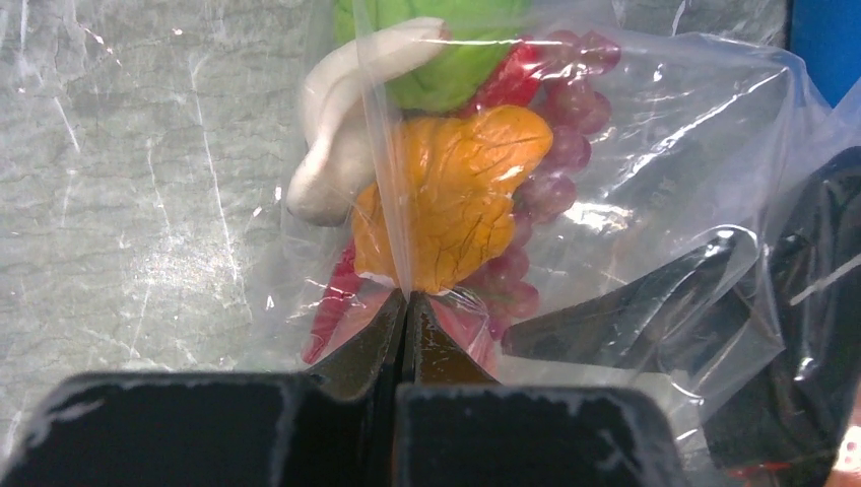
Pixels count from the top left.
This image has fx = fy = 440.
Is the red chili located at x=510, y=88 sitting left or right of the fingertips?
right
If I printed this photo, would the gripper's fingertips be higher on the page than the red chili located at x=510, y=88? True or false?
false
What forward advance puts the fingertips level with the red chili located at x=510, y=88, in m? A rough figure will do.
0.07
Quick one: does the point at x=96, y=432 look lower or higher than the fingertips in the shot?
lower
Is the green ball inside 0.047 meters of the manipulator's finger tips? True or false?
false
